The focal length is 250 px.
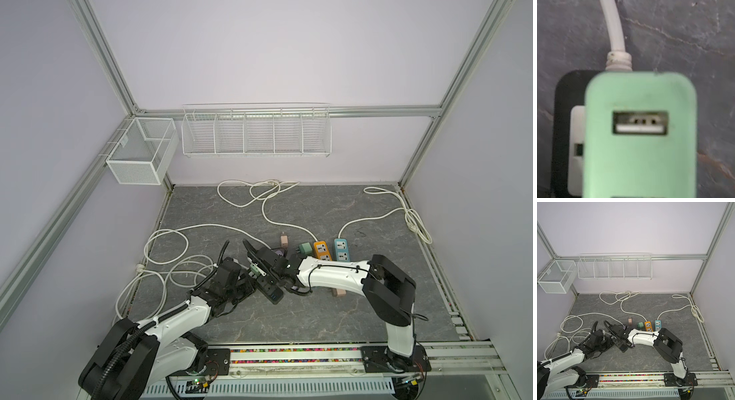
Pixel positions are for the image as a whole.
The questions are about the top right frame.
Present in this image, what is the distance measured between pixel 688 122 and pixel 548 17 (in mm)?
113

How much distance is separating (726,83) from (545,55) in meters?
0.10

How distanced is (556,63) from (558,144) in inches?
2.01

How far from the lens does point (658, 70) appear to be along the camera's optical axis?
0.14m

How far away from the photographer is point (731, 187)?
128 mm

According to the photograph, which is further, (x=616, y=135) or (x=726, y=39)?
(x=726, y=39)

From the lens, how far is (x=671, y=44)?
0.454ft

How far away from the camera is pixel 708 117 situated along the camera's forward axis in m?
0.13

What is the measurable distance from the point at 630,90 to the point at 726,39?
0.10 metres

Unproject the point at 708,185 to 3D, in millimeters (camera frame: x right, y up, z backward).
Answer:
(38, -43, -128)

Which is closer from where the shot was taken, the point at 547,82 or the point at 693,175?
the point at 693,175

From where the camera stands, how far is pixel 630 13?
141 millimetres

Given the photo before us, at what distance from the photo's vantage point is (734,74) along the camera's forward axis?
5.37 inches

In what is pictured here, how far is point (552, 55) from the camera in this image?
13.8cm

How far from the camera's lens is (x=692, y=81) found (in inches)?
5.35

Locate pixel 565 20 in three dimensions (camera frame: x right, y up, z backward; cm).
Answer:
(-3.8, 3.9, -14.0)

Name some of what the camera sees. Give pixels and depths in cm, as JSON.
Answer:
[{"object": "light green USB plug", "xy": [640, 166], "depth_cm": 5.5}]
